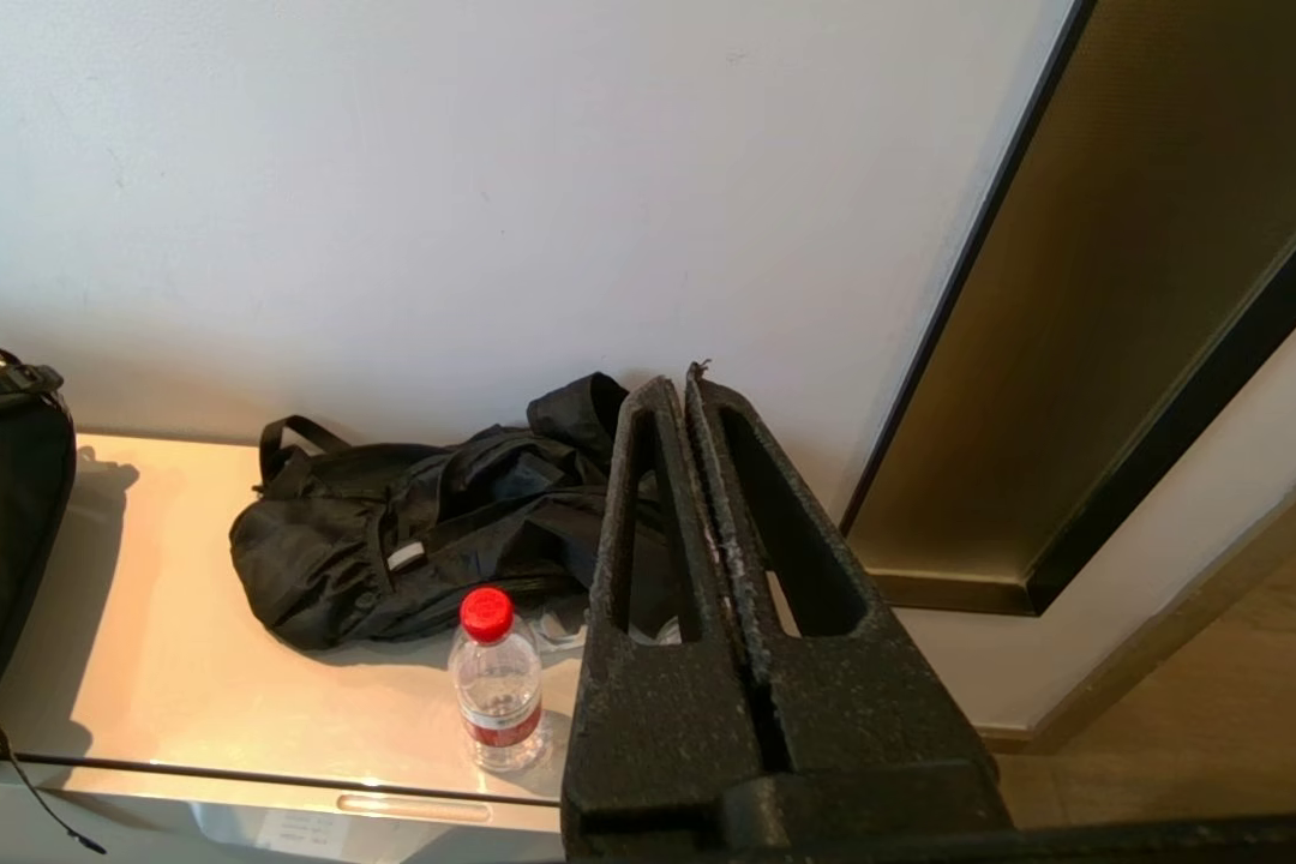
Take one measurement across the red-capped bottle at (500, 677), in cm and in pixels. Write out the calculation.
Physical span ≈ 5.8 cm
Edges: (456, 689), (540, 667)
Apparent span = √((540 - 456)² + (689 - 667)²) = 87 px
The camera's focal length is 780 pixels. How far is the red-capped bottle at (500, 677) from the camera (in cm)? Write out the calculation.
Depth = focal length × physical span / apparent span = 780 × 5.8 / 87 = 52.0 cm
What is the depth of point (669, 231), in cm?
61.6
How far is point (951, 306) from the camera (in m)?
0.63
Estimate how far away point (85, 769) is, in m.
0.62
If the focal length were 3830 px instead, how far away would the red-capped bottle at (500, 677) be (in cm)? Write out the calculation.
Depth = focal length × physical span / apparent span = 3830 × 5.8 / 87 = 255.3 cm
